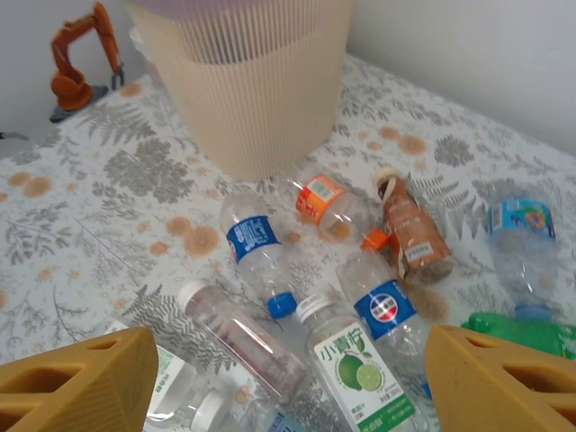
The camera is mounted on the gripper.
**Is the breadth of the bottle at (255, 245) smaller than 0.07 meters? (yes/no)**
Yes.

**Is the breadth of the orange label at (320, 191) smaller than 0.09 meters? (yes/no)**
Yes.

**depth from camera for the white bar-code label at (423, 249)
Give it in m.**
About 0.371 meters.

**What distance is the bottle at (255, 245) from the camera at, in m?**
About 0.394 meters.

